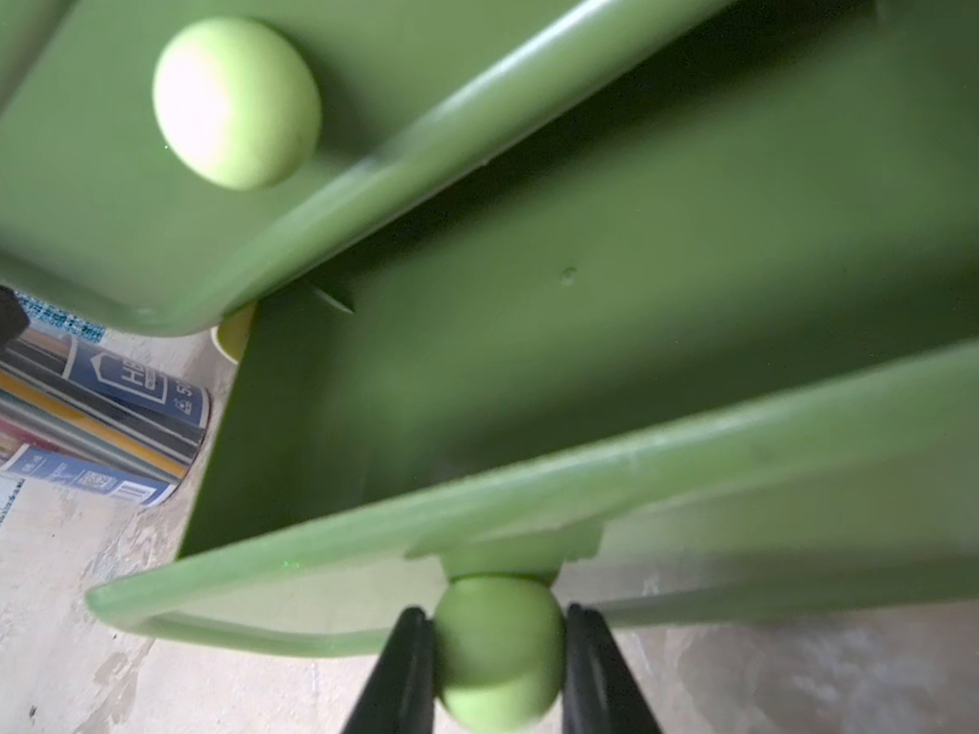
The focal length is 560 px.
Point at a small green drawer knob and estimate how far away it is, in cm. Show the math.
Pixel: (236, 96)
Edge pixels: (174, 153), (296, 52)
Span in the image = √((296 - 174)² + (153 - 52)²) = 158 px
Real span ≈ 2.4 cm
Depth = focal length · real span / span in the image = 560 · 2.4 / 158 = 8.5 cm
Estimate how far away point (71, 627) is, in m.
0.312
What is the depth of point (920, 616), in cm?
10.4
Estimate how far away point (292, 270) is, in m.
0.137
